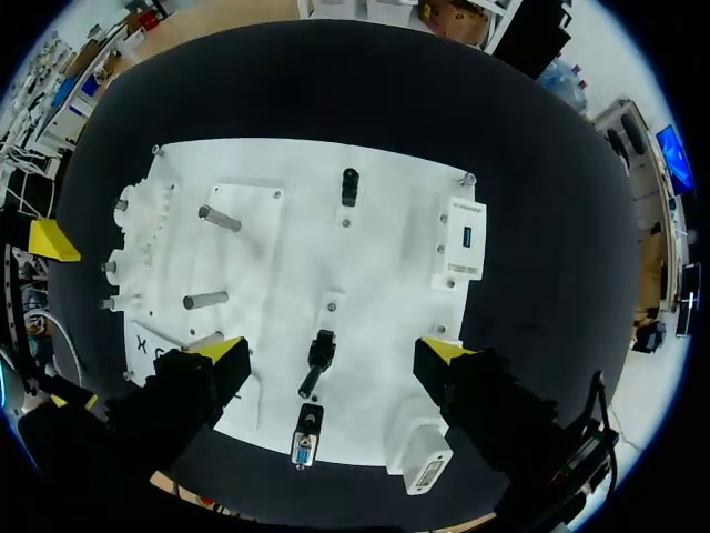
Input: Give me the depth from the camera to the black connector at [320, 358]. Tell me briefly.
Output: About 10.9 cm.
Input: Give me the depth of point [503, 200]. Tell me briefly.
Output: About 15.7 cm.
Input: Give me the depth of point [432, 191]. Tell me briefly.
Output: About 15.2 cm.
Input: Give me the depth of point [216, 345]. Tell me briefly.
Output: About 8.7 cm.
